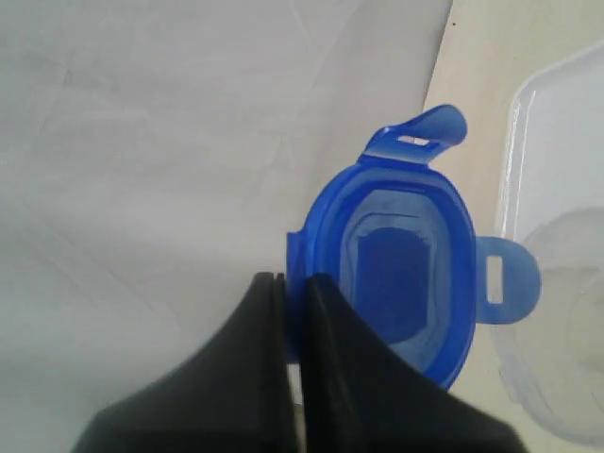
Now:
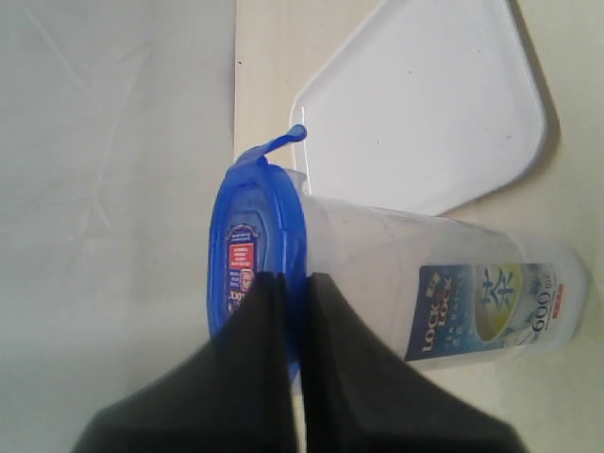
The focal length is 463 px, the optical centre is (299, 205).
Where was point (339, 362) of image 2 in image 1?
on the gripper
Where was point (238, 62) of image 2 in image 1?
[451, 23]
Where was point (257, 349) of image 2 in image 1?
on the gripper
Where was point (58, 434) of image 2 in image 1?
[211, 331]
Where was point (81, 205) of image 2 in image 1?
[274, 136]
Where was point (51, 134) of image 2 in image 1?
[264, 63]
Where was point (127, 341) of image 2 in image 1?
[283, 270]
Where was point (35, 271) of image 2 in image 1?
[225, 186]
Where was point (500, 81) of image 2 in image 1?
out of view
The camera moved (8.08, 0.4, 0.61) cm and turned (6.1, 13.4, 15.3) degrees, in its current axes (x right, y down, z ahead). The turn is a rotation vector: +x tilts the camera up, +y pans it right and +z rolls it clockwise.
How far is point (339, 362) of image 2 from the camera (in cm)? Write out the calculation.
Match in image 1: it moves with the camera, so can't triangulate
Depth by eye ≈ 7.6 cm
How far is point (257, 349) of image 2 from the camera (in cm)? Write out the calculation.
Match in image 1: it moves with the camera, so can't triangulate
Depth by eye ≈ 8.0 cm
